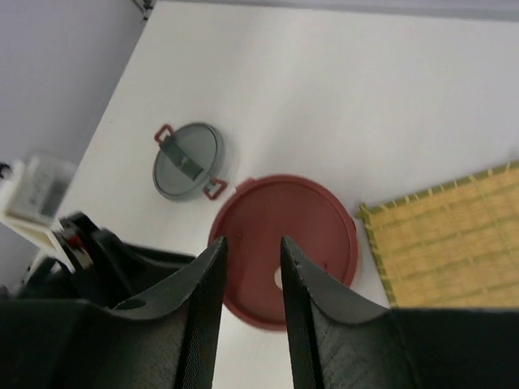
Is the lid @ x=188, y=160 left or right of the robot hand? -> Left.
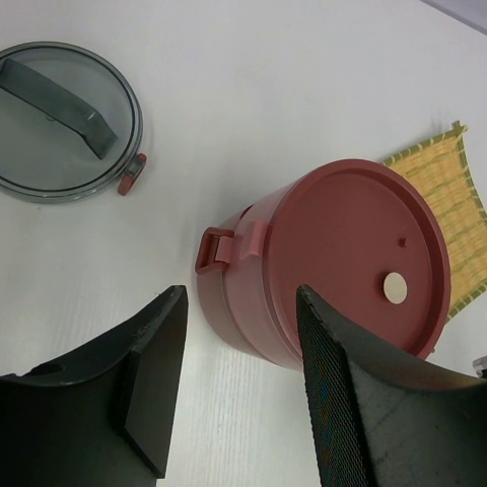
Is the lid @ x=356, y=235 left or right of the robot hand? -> Right.
